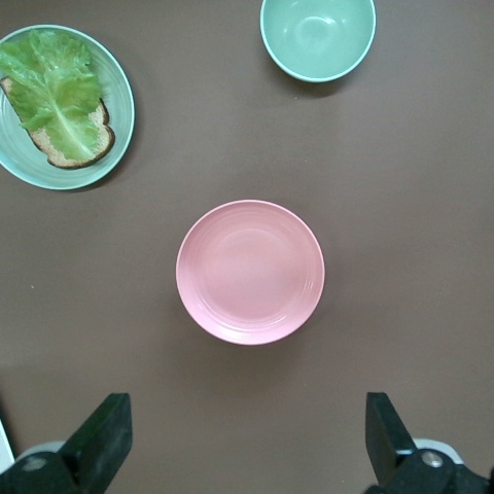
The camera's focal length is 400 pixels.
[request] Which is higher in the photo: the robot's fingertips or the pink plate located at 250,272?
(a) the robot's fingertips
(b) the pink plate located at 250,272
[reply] (b)
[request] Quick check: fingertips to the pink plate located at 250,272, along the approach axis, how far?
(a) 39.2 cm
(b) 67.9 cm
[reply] (a)
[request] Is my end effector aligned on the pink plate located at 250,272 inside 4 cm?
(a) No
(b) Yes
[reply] (b)
